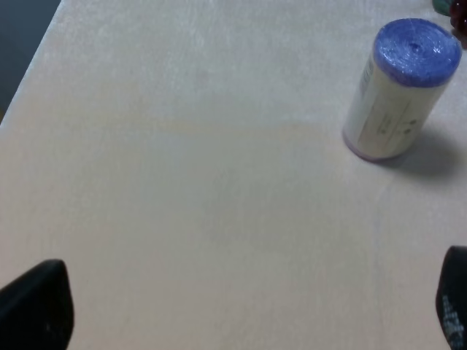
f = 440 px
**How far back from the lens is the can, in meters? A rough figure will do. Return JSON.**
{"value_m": 0.33}

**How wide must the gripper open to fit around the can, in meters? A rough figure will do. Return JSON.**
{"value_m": 0.06}

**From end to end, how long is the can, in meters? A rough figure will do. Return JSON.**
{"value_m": 0.13}

